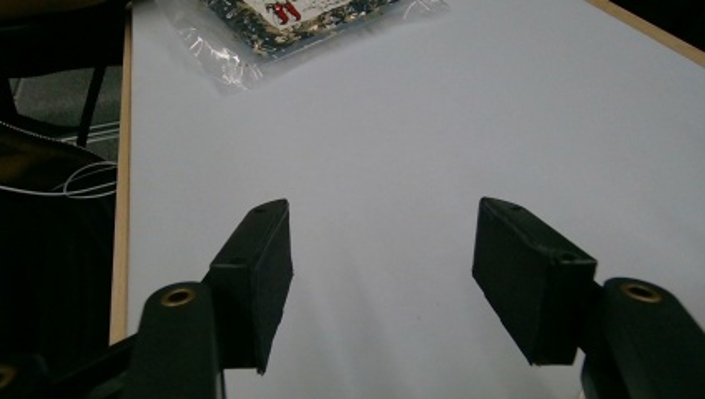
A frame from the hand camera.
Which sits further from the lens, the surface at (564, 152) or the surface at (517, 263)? surface at (564, 152)
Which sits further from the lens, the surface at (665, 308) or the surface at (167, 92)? surface at (167, 92)
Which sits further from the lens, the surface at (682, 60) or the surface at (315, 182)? surface at (682, 60)
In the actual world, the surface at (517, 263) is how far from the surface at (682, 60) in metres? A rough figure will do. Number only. 0.42
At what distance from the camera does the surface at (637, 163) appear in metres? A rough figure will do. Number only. 0.26
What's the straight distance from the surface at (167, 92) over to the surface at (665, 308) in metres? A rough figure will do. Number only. 0.34
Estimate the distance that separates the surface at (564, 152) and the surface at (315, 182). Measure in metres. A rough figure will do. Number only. 0.18
